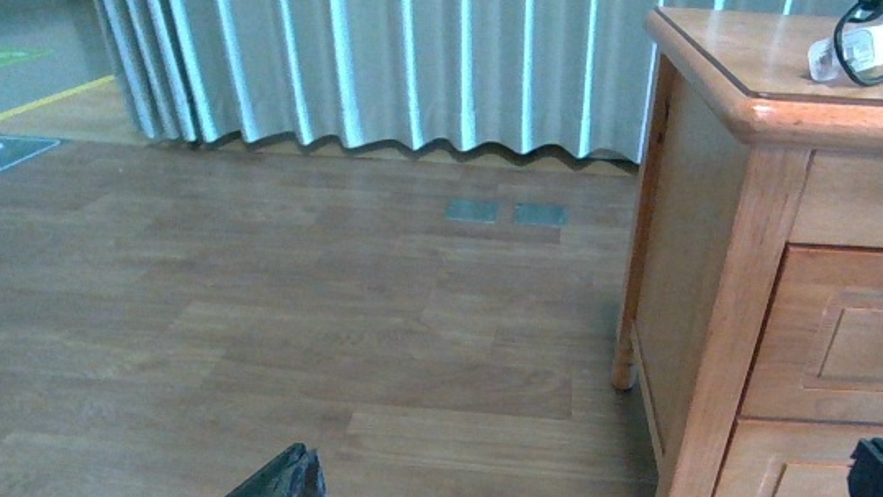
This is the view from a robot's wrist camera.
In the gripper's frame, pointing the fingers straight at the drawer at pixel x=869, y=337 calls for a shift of 0.25 meters right and 0.17 meters down.
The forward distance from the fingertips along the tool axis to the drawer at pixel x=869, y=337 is 0.33 meters.
